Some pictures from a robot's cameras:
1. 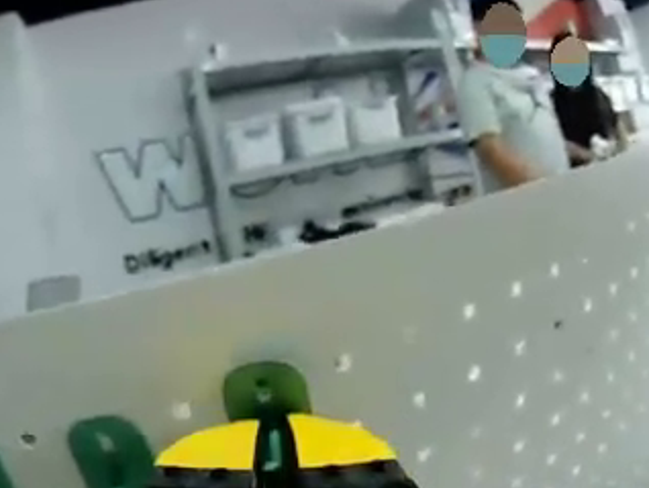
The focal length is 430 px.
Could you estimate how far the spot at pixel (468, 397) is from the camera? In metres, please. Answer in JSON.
{"value_m": 0.15}
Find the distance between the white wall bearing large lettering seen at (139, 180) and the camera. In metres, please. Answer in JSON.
{"value_m": 2.34}
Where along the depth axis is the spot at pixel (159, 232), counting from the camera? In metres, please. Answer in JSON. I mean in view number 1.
{"value_m": 2.39}
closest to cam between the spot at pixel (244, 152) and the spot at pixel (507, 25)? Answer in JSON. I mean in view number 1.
{"value": "spot at pixel (507, 25)"}
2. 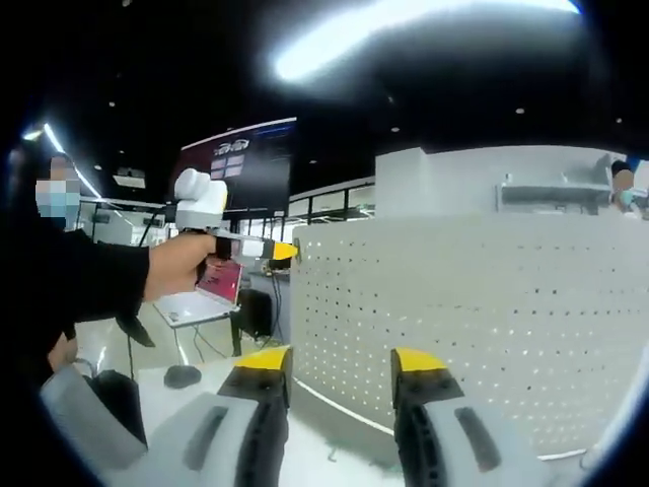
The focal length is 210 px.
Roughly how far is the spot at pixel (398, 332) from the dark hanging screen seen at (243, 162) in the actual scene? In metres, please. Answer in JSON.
{"value_m": 0.68}
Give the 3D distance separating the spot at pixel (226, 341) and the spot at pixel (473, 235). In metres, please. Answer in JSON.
{"value_m": 2.65}
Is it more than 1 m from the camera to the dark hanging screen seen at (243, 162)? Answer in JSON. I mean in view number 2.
{"value": false}
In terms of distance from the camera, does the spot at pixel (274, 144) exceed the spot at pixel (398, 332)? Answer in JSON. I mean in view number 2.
{"value": true}
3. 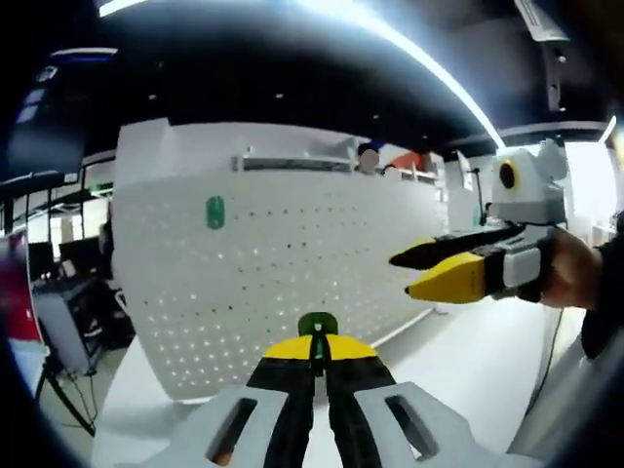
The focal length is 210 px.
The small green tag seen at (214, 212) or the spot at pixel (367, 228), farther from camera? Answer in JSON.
{"value": "spot at pixel (367, 228)"}
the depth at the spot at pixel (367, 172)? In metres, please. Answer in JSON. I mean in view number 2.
{"value_m": 3.53}
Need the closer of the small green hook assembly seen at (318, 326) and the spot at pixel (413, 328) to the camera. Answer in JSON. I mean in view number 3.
{"value": "small green hook assembly seen at (318, 326)"}
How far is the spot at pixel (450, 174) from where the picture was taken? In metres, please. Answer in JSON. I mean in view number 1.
{"value_m": 3.01}
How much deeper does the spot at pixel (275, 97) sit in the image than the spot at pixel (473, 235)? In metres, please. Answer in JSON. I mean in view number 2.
{"value_m": 1.82}
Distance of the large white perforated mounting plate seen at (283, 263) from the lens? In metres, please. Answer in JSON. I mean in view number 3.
{"value_m": 0.31}
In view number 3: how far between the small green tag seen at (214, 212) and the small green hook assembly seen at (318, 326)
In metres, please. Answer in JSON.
{"value_m": 0.22}
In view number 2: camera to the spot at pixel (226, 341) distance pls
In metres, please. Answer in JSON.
{"value_m": 2.12}
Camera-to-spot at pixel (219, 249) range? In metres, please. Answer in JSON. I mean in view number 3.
{"value_m": 0.26}
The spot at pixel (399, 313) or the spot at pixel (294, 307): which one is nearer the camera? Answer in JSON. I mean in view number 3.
{"value": "spot at pixel (294, 307)"}
